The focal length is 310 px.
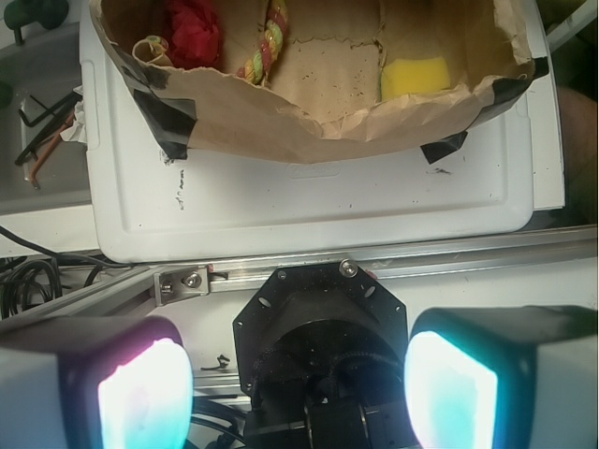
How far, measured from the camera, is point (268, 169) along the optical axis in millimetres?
270

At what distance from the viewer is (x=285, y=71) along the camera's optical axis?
10.13 inches

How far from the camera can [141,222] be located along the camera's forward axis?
0.889 feet

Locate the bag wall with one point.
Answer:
(309, 131)

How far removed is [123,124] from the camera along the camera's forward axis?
0.271 metres

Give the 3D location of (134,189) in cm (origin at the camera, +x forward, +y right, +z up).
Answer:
(27.1, -13.4, 3.5)

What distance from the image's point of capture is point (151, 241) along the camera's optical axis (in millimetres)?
271

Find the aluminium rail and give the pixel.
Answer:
(374,267)

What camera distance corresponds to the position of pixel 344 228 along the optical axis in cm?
26.9

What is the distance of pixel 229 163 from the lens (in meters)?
0.270

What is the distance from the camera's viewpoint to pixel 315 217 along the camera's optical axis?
27.0 cm
